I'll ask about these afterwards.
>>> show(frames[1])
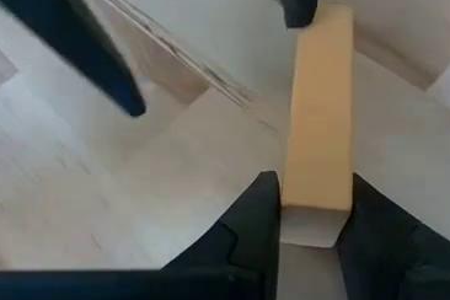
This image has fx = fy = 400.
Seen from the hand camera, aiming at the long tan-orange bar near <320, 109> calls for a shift up.
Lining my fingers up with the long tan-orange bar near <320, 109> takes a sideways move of 0.2 centimeters right.
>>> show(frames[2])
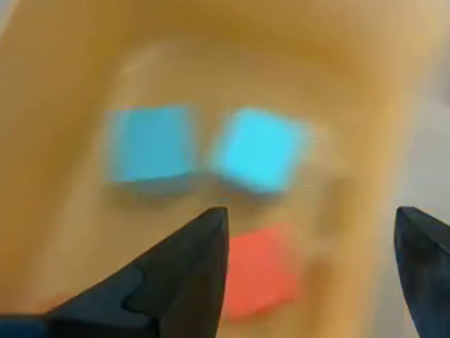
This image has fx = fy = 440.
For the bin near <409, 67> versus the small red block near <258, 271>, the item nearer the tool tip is the small red block.
